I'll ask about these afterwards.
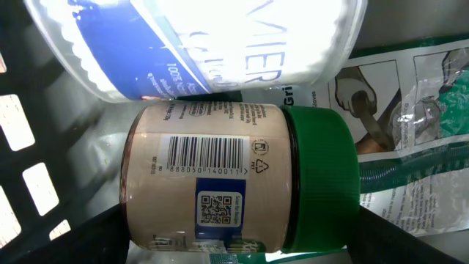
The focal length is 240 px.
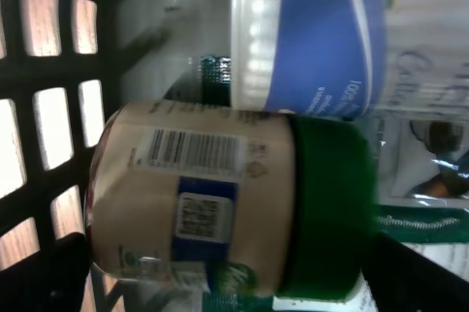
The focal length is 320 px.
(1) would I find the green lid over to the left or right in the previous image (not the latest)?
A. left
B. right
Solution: B
